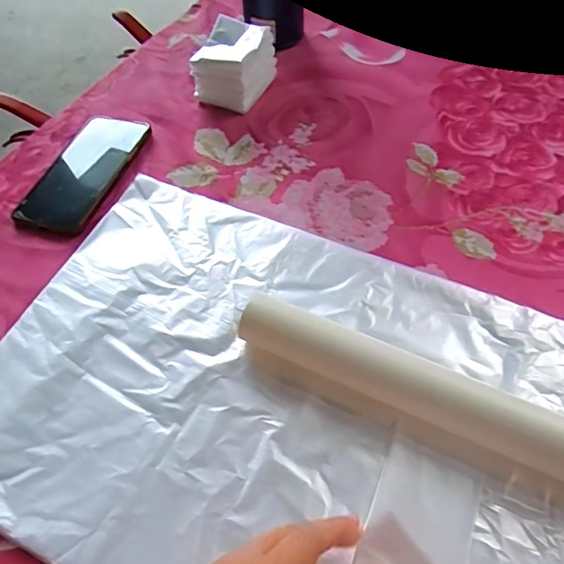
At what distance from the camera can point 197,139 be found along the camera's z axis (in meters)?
0.521

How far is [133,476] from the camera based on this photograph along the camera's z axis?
1.066 ft

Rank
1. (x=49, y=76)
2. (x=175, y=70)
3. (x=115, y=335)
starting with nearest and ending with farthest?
(x=115, y=335) < (x=175, y=70) < (x=49, y=76)

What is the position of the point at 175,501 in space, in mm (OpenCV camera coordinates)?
(-70, 145, 315)

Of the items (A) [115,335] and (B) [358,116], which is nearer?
(A) [115,335]

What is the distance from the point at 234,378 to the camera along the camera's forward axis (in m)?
0.360

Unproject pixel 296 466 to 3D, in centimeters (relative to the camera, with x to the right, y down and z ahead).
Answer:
(1.0, 12.5, 32.3)

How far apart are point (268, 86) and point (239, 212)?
201mm

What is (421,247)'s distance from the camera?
1.415 feet

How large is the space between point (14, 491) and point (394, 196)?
39.2cm

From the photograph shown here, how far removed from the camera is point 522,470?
316mm

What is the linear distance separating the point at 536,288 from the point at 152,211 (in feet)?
1.151

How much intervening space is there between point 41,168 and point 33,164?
19 millimetres

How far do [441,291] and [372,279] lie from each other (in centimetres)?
5.7

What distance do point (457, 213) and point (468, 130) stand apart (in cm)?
12.2

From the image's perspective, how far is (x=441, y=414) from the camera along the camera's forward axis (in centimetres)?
33.8

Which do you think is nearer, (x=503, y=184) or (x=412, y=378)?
(x=412, y=378)

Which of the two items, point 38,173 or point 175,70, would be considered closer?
point 38,173

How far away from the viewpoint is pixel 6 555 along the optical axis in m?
0.305

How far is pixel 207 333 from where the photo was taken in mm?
380

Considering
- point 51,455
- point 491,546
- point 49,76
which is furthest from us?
point 49,76

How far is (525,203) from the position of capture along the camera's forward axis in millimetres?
456

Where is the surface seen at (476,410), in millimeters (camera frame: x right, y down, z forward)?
(137, 90, 336)
